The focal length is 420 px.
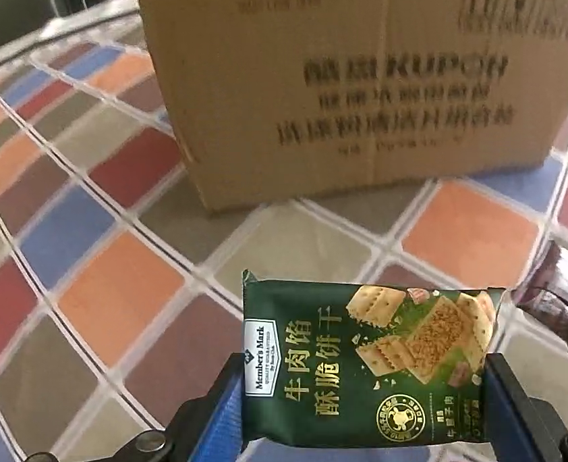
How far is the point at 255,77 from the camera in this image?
0.178m

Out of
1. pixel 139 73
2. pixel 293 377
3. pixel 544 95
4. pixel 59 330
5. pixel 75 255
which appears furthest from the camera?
pixel 139 73

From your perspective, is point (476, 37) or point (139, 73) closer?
point (476, 37)

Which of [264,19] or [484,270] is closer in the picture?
[264,19]

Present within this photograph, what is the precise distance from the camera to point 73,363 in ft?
0.671

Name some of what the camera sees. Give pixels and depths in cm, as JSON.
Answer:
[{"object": "checked tablecloth", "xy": [100, 282], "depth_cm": 23.6}, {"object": "table", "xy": [54, 268], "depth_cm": 24.8}, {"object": "big open cardboard box", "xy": [370, 59], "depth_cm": 17.5}, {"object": "green cracker packet", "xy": [366, 367], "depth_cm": 10.7}]

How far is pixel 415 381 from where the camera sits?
103 millimetres

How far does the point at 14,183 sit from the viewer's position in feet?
1.032

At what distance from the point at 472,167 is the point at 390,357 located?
178mm

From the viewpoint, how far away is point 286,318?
0.113 metres

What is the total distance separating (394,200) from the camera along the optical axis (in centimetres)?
24.4

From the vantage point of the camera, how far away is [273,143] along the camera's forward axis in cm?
21.2

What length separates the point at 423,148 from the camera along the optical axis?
224 millimetres

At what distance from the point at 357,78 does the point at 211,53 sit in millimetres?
68

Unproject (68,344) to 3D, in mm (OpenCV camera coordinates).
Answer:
(-128, 62, 212)

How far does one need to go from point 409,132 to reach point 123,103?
0.273 meters

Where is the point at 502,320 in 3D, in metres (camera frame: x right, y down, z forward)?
(0.110, 0.046, 0.187)

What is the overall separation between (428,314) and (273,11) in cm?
13.0
